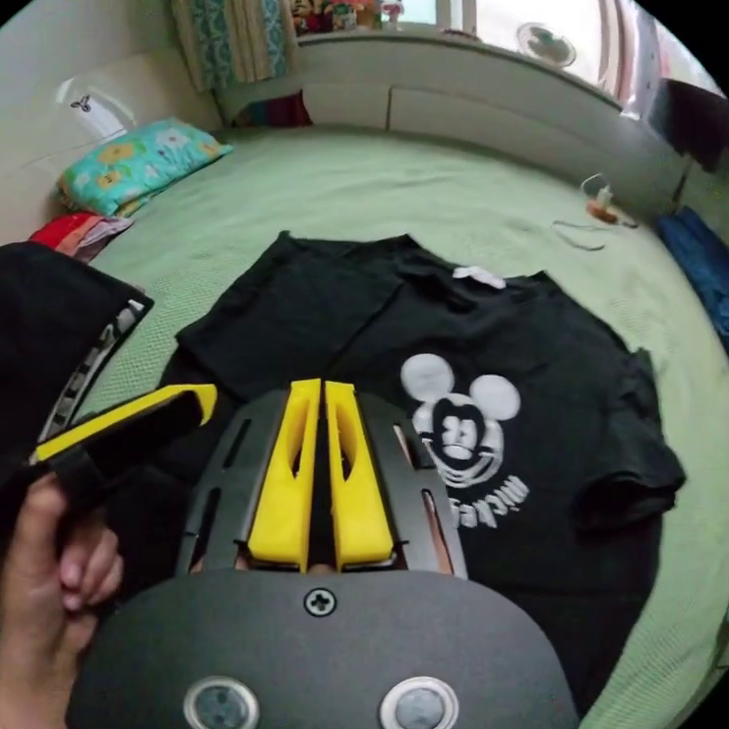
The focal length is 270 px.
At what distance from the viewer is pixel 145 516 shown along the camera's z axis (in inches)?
6.26

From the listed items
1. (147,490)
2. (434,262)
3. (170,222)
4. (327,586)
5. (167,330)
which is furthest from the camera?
(170,222)

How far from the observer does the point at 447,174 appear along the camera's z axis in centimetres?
62.0

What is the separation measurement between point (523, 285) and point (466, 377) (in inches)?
6.88

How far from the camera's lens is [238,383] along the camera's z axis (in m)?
0.241

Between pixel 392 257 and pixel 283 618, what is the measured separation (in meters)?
0.366

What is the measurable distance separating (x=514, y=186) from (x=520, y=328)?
60.9 centimetres

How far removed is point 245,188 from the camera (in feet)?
1.765

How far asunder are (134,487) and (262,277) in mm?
262

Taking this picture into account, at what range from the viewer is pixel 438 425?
229 mm

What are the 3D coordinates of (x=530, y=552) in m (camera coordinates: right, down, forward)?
(0.140, 0.144, 0.167)

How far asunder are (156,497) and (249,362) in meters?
0.153

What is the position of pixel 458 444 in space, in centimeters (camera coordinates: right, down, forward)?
(8.1, 6.5, 22.0)

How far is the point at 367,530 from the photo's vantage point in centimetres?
6.1

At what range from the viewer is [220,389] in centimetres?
24.0

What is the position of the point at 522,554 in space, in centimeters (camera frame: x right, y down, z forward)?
(13.2, 14.4, 16.6)

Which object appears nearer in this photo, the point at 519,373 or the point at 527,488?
the point at 527,488

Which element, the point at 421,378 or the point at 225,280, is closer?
the point at 421,378

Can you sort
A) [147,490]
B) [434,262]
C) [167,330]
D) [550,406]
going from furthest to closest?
[434,262] → [167,330] → [550,406] → [147,490]

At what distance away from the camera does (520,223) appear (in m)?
0.481

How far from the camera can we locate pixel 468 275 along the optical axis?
1.083 feet

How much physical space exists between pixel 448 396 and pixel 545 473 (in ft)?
0.376

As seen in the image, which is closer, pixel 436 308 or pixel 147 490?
pixel 147 490
